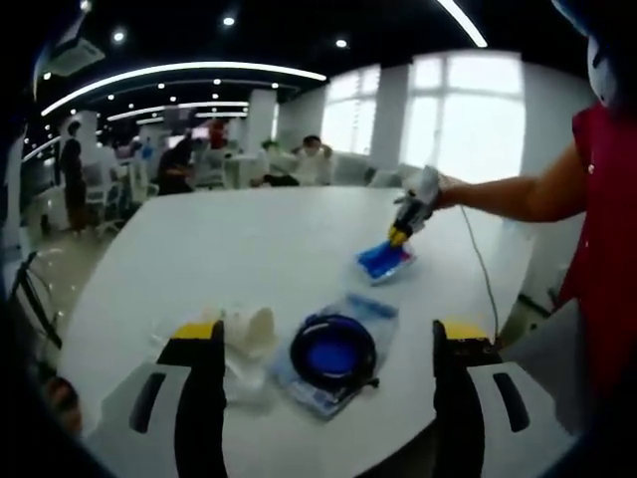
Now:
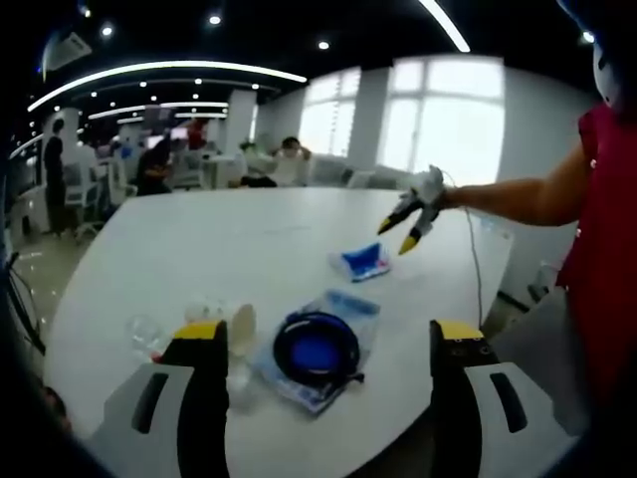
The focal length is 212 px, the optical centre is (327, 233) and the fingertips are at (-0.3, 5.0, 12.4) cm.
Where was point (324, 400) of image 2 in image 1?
[338, 404]
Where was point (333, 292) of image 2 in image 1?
[353, 295]
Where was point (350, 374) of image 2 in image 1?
[366, 379]
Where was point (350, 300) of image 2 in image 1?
[369, 303]
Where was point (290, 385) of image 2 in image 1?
[305, 388]
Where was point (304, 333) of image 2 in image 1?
[321, 336]
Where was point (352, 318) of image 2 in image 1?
[370, 321]
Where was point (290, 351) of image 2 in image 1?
[306, 354]
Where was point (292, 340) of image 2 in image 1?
[309, 342]
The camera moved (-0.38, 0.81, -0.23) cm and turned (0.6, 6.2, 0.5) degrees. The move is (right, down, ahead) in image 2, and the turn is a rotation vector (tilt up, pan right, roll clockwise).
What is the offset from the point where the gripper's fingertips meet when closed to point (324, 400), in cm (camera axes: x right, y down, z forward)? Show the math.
In image 1: (338, 404)
Lens distortion: too large to triangulate
Depth by eye: about 18.2 cm
Right of the camera: about -0.2 cm
Down from the camera: about 18.6 cm
Offset = (right, down, depth) - fingertips = (-0.2, 18.6, 18.2) - (-0.3, 5.0, 12.4) = (0.1, 13.6, 5.8) cm
Would the fingertips close on that exact spot? no
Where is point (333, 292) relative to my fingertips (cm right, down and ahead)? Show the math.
In image 1: (353, 295)
Lens distortion: small
Corrected for the turn = (353, 295) rotated by (-0.6, -6.2, -0.5) degrees = (331, 297)
Shift in y = 297 - 292 = 5 px, too small to triangulate
Depth by eye: about 36.0 cm
Right of the camera: about 1.2 cm
Down from the camera: about 10.2 cm
Offset = (right, down, depth) - fingertips = (1.2, 10.2, 36.0) - (-0.3, 5.0, 12.4) = (1.5, 5.2, 23.6) cm
Would the fingertips close on that exact spot? no
